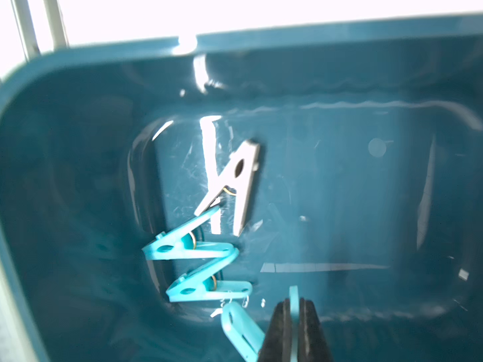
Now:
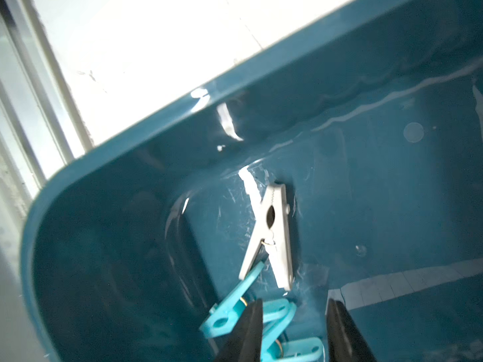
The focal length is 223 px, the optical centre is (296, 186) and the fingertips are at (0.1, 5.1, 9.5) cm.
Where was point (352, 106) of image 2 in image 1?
[335, 99]
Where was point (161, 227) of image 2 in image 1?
[127, 144]
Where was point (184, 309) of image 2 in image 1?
[130, 229]
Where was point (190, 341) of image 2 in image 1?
[129, 259]
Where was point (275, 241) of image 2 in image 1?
[236, 191]
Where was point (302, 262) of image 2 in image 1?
[254, 216]
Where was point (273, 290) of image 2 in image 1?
[222, 234]
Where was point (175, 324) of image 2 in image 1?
[116, 240]
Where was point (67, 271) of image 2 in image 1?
[20, 160]
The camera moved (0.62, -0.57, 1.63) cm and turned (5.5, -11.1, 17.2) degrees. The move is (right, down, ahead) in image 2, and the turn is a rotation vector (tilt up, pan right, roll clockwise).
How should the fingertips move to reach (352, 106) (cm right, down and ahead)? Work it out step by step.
Match in image 1: (335, 99)
Lens distortion: small
With the camera's turn undone = (335, 99) rotated by (-5.5, 11.1, -17.2) degrees = (354, 106)
Parallax in x = 354 − 352 = 2 px, too small to triangulate
Depth ≈ 11.1 cm
Right of the camera ≈ 2.8 cm
Down from the camera ≈ -3.7 cm
From the fingertips = (right, down, depth) − fingertips = (2.8, -3.7, 11.1) − (0.1, 5.1, 9.5) = (2.7, -8.8, 1.6) cm
Is that point where the fingertips would close? no
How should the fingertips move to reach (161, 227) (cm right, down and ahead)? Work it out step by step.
Match in image 1: (127, 144)
Lens distortion: small
With the camera's turn undone = (127, 144) rotated by (-5.5, 11.1, -17.2) degrees = (186, 209)
Parallax in x = 186 − 161 = 25 px
Pixels from centre = 186 − 296 = -110 px
Depth = (focal length × move right − pixels from centre × move ahead) ÷ parallax = (223 × 0.62 − (-110) × 1.63) ÷ 25 = (138.26 − (-179.3)) ÷ 25 = 317.56 ÷ 25 = 12.7 cm
Right of the camera ≈ -7.7 cm
Down from the camera ≈ 2.1 cm
From the fingertips = (right, down, depth) − fingertips = (-7.7, 2.1, 12.7) − (0.1, 5.1, 9.5) = (-7.8, -3.0, 3.2) cm
Is that point where the fingertips would close? no
